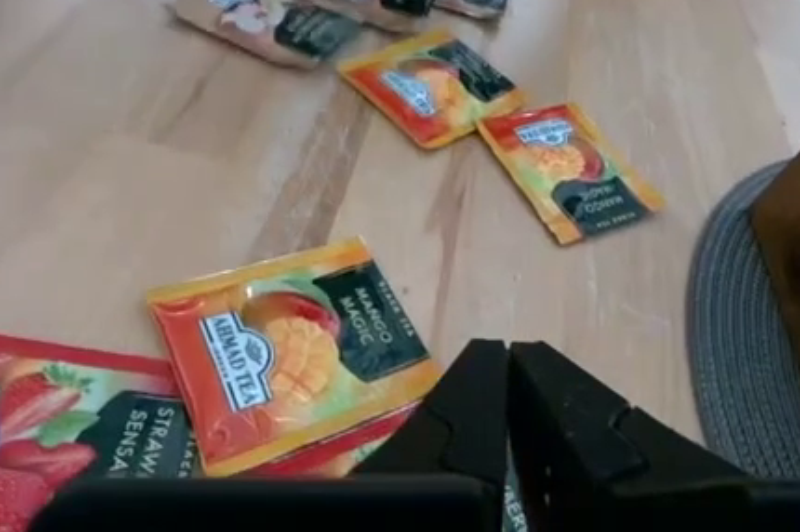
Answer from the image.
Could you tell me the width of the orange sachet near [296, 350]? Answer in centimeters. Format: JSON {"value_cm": 7.4}
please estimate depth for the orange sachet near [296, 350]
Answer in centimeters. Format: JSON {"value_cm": 18.8}
